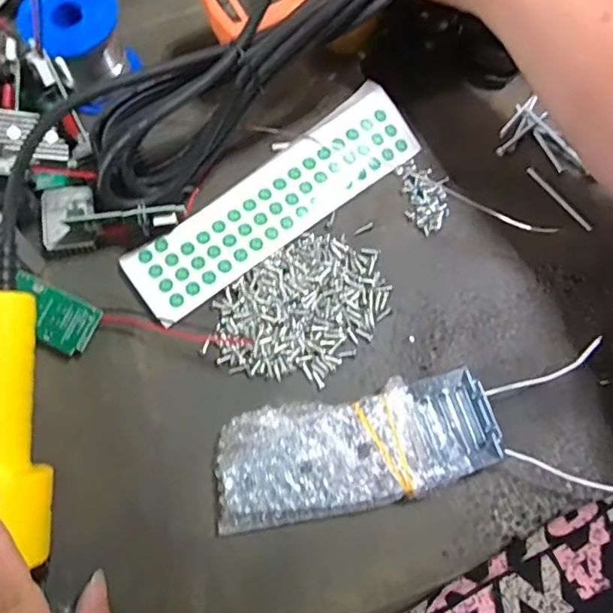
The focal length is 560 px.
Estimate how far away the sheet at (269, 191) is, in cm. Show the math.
Edges: (139, 296), (399, 110)
True span ≈ 22.2 cm
Span in the image = √((399 - 139)² + (296 - 110)²) = 320 px
Depth = focal length · true span / span in the image = 560 · 22.2 / 320 = 38.9 cm
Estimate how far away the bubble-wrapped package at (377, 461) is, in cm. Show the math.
Edges: (215, 481), (496, 419)
True span ≈ 17.1 cm
Span in the image = √((496 - 215)² + (481 - 419)²) = 288 px
Depth = focal length · true span / span in the image = 560 · 17.1 / 288 = 33.2 cm
